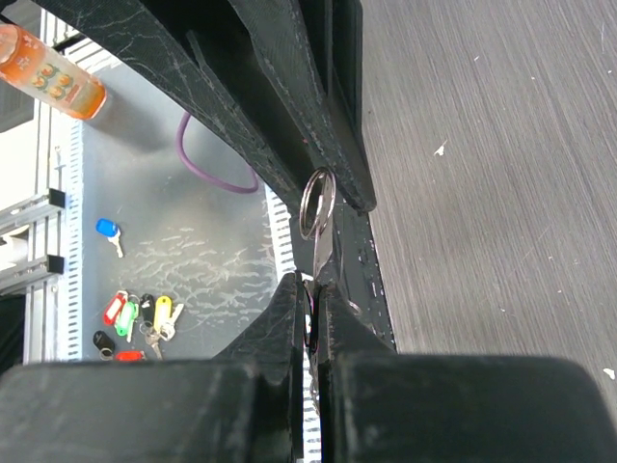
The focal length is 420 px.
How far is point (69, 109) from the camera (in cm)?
67.7
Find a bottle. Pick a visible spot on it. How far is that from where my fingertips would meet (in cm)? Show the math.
Where the fingertips would meet: pixel (314, 287), depth ≈ 14.9 cm
Bottle: pixel (29, 68), depth ≈ 59.9 cm
Forward = object depth - fingertip depth = 59.9 - 14.9 = 45.0 cm
Right of the fingertips ≈ -42.3 cm
Down from the fingertips ≈ -26.3 cm
Total distance = sqrt(forward^2 + right^2 + down^2) = sqrt(45.0^2 + (-42.3)^2 + (-26.3)^2) = 67.1 cm
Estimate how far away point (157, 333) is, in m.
0.566
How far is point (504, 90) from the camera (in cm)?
47.2
